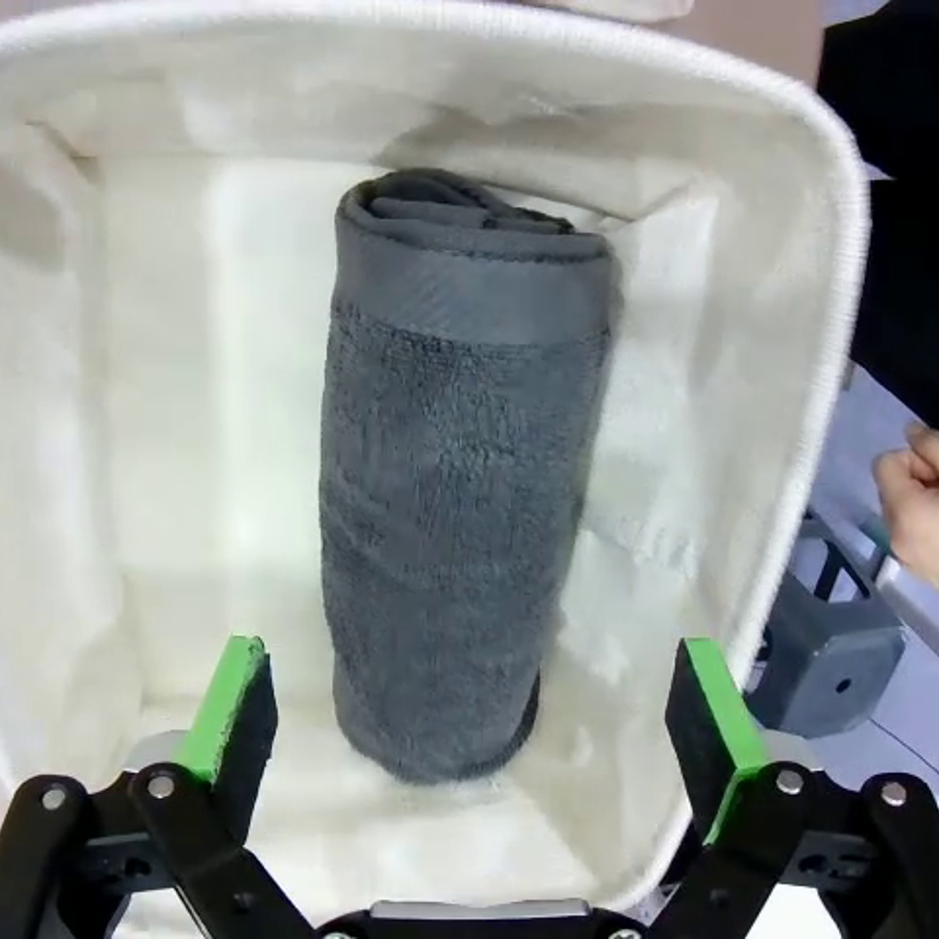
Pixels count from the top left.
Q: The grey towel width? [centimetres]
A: 8.2
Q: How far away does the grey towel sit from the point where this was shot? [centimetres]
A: 19.1
